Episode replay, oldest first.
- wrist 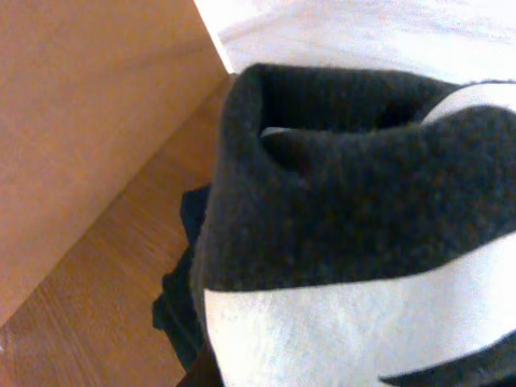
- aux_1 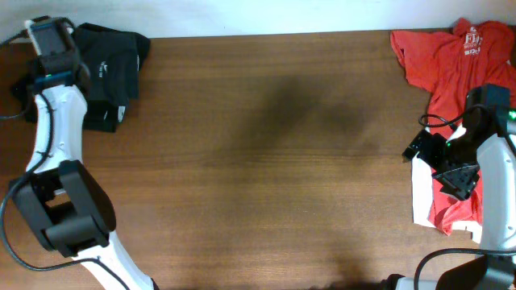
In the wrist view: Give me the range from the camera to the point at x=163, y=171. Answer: It's about 0.464 m away.
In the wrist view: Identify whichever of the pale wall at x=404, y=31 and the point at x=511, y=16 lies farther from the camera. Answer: That would be the pale wall at x=404, y=31.
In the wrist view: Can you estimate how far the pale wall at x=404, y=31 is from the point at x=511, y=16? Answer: That's roughly 0.077 m.
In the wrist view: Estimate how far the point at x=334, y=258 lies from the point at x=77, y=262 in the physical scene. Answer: Around 0.442 m, point to point.
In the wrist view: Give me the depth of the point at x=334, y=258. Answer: 0.060 m from the camera.
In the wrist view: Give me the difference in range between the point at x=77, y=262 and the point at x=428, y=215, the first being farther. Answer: Depth difference is 0.370 m.
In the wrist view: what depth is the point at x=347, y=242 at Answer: Roughly 0.060 m.
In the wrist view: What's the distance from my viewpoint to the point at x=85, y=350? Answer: The depth is 0.361 m.
